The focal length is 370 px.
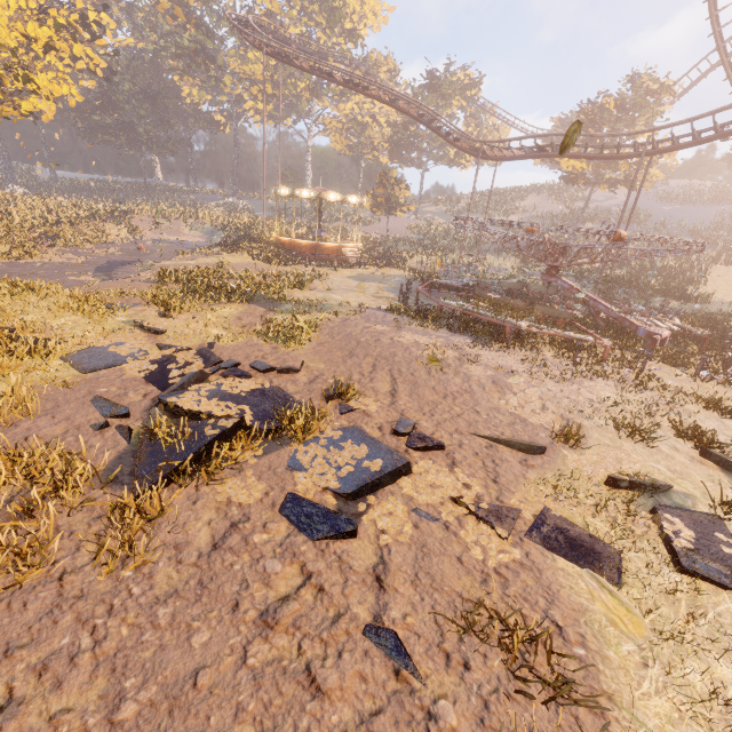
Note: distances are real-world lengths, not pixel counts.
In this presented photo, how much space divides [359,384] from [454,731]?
6.78m

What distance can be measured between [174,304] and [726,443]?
611 inches

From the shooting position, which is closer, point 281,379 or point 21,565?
point 21,565

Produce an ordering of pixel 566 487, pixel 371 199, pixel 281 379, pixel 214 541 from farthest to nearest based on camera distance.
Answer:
pixel 371 199 > pixel 281 379 > pixel 566 487 > pixel 214 541

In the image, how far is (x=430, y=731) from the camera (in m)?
3.12

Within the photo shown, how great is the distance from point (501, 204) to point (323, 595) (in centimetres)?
6884

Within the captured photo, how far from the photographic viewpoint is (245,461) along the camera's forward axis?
240 inches

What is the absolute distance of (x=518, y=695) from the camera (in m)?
3.43

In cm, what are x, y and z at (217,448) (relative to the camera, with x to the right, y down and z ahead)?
(-256, 144, 634)

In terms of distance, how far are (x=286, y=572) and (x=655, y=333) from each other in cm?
1589

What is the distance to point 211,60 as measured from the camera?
47469 mm

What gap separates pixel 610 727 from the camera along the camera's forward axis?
327cm

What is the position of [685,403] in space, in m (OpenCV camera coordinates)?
(8.28, 0.96, 9.48)

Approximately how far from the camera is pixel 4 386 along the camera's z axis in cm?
687

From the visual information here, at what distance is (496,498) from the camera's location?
593cm

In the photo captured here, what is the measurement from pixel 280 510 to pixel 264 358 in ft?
18.9

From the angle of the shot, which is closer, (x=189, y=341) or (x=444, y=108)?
(x=189, y=341)

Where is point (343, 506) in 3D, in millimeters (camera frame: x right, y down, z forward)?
(-330, 2074, 5418)

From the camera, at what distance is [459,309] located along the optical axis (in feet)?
47.0

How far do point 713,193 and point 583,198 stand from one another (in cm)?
1815

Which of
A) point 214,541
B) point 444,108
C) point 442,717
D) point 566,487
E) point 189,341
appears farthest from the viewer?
point 444,108

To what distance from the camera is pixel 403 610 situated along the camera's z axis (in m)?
4.07

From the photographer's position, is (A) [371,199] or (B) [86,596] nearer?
(B) [86,596]
